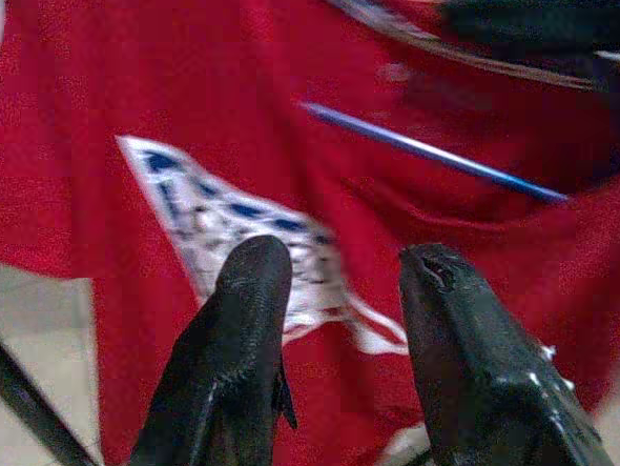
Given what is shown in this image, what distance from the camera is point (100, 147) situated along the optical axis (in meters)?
0.276

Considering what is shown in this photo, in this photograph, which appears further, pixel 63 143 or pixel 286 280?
pixel 63 143

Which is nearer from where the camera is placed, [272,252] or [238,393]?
[238,393]

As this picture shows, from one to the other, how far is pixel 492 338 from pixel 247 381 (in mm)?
37

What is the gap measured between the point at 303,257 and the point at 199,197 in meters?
0.082

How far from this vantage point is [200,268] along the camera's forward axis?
0.313 meters

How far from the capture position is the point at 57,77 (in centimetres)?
25.9

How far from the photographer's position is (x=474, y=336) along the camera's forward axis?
65 millimetres

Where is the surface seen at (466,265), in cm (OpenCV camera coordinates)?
(3.0, 0.6, 8.3)

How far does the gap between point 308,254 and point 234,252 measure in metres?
0.180

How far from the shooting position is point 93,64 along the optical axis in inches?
9.90

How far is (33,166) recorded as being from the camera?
28.3 cm

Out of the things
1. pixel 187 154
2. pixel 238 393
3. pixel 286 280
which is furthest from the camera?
pixel 187 154

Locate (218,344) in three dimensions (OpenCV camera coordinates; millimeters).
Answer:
(-14, 17, 66)

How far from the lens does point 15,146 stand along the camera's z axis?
0.899 ft

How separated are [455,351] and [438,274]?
0.017 m

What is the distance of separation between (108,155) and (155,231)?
0.060 meters

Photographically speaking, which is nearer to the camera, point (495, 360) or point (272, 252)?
point (495, 360)

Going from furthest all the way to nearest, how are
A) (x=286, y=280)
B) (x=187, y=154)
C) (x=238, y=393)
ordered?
(x=187, y=154) > (x=286, y=280) > (x=238, y=393)

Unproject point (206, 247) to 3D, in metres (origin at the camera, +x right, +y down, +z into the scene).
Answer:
(-0.075, 0.011, 0.307)

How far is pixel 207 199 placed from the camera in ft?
0.946

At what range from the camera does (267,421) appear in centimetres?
6.6

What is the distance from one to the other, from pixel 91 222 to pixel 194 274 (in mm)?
80
